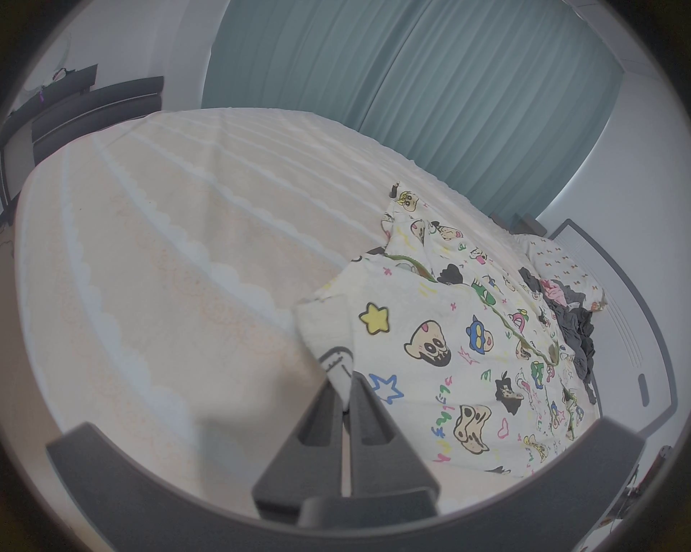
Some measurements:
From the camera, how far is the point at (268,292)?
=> 0.119 meters.
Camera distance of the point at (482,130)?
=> 0.927 meters.
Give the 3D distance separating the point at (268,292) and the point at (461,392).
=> 0.162 meters.
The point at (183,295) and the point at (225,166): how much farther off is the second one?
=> 0.109 meters.
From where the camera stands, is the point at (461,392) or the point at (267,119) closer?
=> The point at (461,392).
